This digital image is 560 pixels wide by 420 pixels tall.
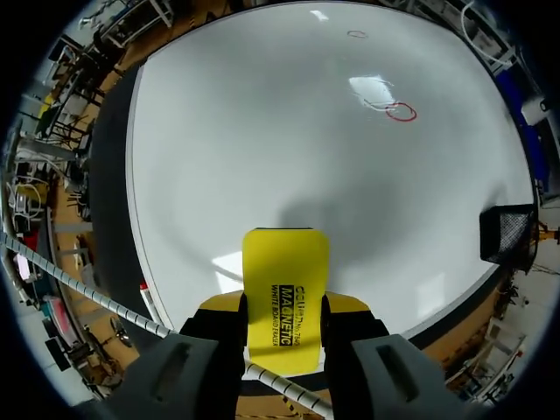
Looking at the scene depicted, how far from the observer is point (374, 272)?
0.526ft

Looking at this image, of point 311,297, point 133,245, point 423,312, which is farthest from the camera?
point 133,245

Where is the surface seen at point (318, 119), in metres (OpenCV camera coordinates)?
(0.035, -0.096, 0.167)

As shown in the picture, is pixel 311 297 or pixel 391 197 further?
pixel 391 197

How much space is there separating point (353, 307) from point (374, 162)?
140mm

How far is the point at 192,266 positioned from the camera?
6.87 inches

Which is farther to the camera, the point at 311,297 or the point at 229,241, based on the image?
the point at 229,241

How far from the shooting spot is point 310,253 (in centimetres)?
9.4

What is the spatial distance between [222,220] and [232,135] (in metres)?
0.089

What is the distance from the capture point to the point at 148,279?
0.179 m

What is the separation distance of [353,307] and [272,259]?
0.049 m

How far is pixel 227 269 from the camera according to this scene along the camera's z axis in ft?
0.563

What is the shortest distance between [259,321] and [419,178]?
0.655ft

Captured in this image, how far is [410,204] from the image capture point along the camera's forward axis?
0.519 ft

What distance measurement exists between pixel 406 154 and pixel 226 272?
22.5cm

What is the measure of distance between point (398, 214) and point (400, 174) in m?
0.042

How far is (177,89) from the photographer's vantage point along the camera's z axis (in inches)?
7.21

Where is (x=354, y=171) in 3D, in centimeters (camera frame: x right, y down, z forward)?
(6.7, -4.1, 16.4)

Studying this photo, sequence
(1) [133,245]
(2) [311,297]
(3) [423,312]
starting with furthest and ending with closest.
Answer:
(1) [133,245] > (3) [423,312] > (2) [311,297]

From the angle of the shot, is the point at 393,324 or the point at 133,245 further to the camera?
the point at 133,245

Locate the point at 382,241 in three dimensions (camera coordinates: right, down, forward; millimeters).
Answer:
(96, 27, 160)

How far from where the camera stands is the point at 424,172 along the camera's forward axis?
0.515 feet

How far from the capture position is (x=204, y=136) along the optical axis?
6.96 inches
